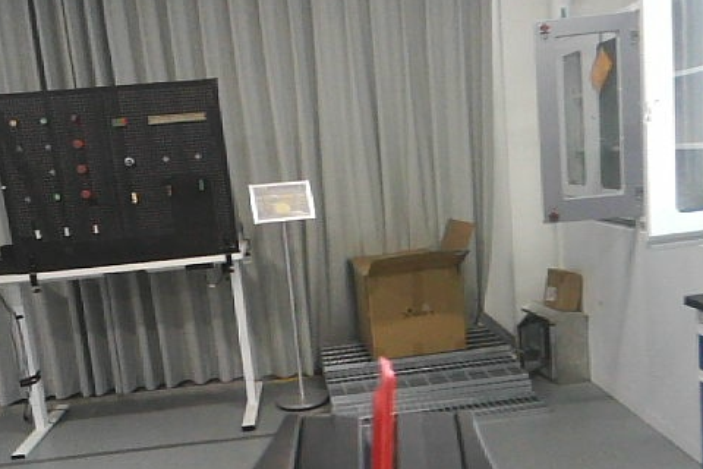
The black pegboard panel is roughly 3 feet across.
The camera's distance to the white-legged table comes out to 11 feet.
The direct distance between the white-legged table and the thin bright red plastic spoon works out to 11 feet.
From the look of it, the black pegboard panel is 10 feet from the camera.
